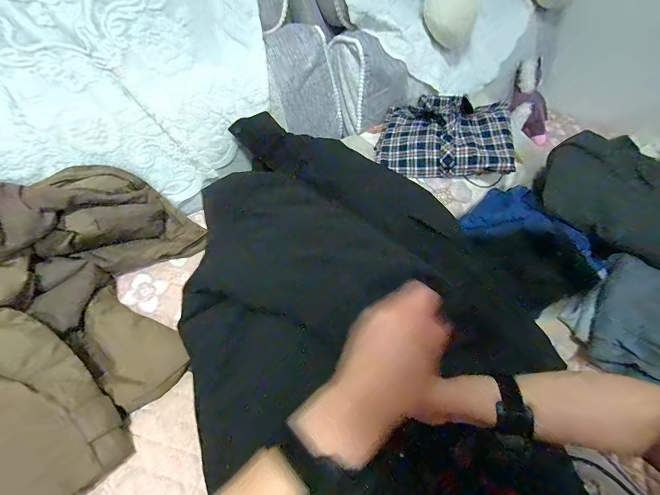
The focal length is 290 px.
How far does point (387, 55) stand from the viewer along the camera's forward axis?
2.394 feet

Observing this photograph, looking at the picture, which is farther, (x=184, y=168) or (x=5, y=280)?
(x=184, y=168)

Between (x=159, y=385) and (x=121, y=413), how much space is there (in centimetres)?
5.2

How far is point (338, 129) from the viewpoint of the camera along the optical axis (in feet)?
2.671

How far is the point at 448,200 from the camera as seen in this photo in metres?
0.639

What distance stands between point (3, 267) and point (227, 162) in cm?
41.9

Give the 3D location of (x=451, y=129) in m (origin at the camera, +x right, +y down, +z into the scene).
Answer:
(0.272, -0.267, 0.656)

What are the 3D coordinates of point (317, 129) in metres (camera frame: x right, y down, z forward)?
(-0.034, -0.313, 0.773)

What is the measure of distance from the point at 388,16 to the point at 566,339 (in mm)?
798

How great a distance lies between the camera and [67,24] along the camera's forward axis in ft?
1.592

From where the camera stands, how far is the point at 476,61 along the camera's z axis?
0.865m

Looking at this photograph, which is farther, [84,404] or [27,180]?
[27,180]

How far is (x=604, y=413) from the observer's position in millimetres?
310

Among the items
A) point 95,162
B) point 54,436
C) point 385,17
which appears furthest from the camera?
point 385,17

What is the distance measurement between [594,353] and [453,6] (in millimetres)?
882

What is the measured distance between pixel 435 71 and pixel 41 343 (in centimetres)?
102.1

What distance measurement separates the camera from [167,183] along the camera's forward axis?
2.126ft

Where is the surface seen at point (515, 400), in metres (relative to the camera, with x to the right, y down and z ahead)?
(0.205, 0.170, 0.323)

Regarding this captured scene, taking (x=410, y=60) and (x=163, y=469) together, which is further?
(x=410, y=60)

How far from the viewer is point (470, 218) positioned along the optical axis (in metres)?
0.622

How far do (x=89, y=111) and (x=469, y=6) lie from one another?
955mm

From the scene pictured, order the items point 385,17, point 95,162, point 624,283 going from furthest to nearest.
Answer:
point 385,17, point 95,162, point 624,283

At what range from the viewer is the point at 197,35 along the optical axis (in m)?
0.586
